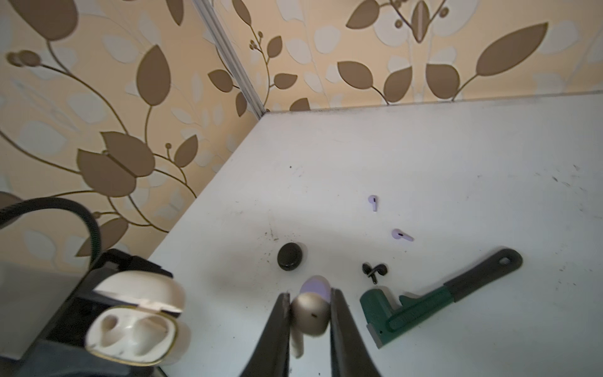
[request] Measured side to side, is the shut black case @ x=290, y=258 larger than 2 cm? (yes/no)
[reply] yes
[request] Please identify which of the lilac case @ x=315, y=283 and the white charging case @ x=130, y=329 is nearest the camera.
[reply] the white charging case
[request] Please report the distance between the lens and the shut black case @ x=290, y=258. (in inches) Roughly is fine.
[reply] approx. 15 in
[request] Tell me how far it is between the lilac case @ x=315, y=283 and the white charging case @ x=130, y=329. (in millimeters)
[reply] approx. 263 mm
